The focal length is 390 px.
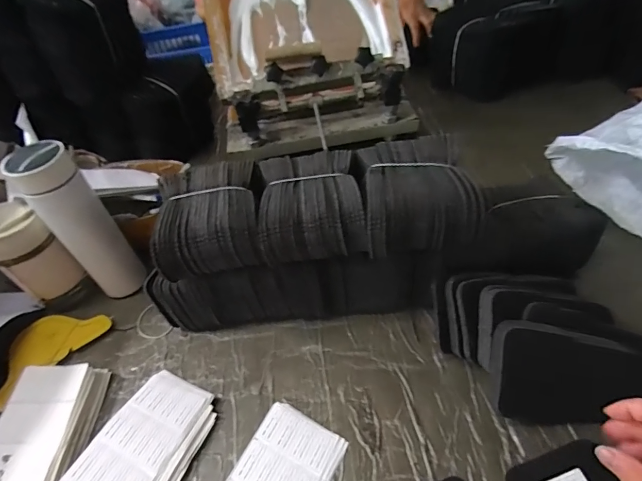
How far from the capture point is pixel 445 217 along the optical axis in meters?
0.393

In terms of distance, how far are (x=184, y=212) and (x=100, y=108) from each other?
431 mm

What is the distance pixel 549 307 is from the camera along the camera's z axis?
1.311ft

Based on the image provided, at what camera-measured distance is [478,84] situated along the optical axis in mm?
801

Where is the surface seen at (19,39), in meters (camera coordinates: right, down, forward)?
(-0.472, -0.315, 0.603)

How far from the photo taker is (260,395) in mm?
452

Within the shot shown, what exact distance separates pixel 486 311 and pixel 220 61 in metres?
0.615

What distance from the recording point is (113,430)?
1.369 feet

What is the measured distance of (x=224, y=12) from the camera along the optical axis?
72.3cm

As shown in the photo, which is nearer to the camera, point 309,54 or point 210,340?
point 210,340

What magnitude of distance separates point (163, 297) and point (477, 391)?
0.379 meters

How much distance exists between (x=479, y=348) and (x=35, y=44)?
78.3 cm

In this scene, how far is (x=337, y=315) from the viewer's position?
1.653ft

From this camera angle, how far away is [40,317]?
54.6cm

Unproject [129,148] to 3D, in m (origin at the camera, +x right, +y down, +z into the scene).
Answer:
(-0.366, -0.177, 0.736)

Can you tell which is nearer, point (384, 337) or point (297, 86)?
point (384, 337)

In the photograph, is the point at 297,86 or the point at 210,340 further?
the point at 297,86

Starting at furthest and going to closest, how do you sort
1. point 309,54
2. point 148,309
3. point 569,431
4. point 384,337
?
point 309,54
point 148,309
point 384,337
point 569,431

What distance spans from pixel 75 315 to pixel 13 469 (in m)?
0.203

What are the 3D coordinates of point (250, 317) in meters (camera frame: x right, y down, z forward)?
(-0.093, 0.101, 0.506)

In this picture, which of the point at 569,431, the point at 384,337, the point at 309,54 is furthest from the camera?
the point at 309,54

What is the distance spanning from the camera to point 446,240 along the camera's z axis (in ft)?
1.326

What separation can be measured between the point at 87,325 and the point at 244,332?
21.8cm
